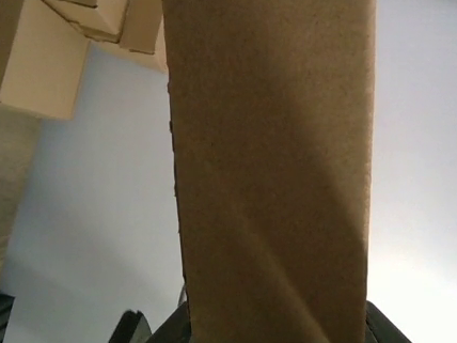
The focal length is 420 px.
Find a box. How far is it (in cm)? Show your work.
Position in the image: (31, 65)
Opposite edges: (20, 110), (47, 7)
Size in pixels = √((47 − 20)² + (110 − 7)²) = 106 px
Real size ≈ 13.3 cm
Depth = focal length × real size / size in pixels = 420 × 13.3 / 106 = 52.7 cm
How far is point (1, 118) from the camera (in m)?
0.535
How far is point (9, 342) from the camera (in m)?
0.690
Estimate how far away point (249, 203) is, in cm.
6.7
